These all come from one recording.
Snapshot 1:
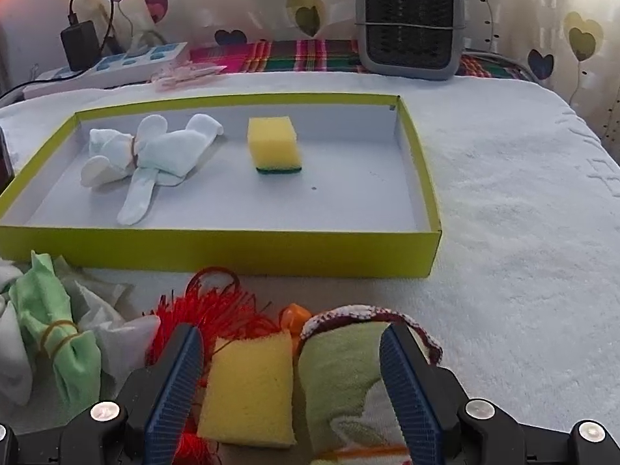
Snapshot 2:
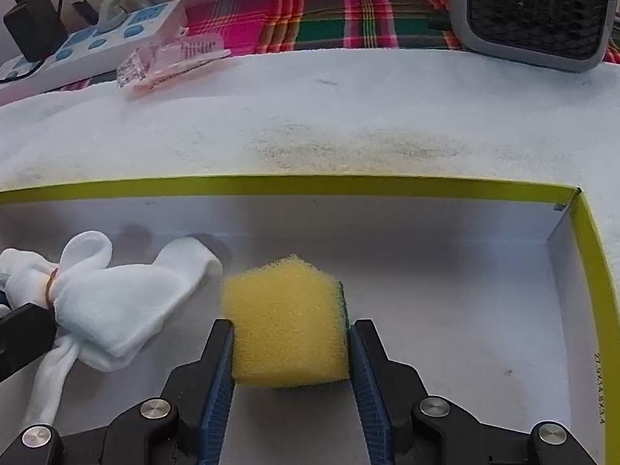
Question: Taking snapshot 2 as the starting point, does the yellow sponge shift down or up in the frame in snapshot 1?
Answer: Up

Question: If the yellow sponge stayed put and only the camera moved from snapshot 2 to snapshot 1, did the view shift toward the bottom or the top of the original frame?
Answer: The bottom

